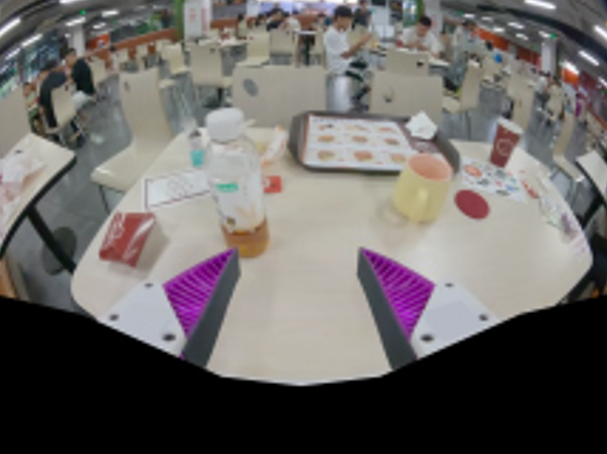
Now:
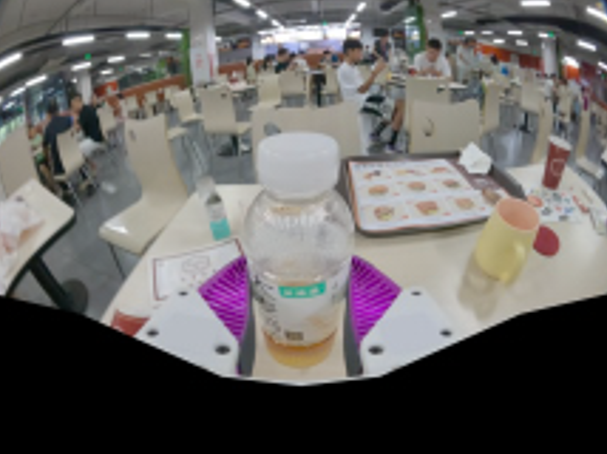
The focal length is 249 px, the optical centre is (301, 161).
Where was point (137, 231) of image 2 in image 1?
[124, 173]
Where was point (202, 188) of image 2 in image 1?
[187, 127]
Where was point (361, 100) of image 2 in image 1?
[344, 65]
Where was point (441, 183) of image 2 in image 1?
[382, 139]
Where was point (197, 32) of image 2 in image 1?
out of view
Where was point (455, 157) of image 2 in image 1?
[404, 122]
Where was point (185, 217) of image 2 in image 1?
[172, 150]
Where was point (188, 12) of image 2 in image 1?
out of view
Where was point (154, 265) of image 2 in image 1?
[146, 183]
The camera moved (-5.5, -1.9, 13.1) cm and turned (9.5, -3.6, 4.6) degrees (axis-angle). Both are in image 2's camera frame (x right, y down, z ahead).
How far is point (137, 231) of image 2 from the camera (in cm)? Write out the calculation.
Same point in image 1: (124, 173)
Lens distortion: too large to triangulate
Depth by eye: about 91.7 cm
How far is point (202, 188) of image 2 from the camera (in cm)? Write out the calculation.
Same point in image 1: (187, 127)
Lens distortion: too large to triangulate
Depth by eye: about 38.9 cm
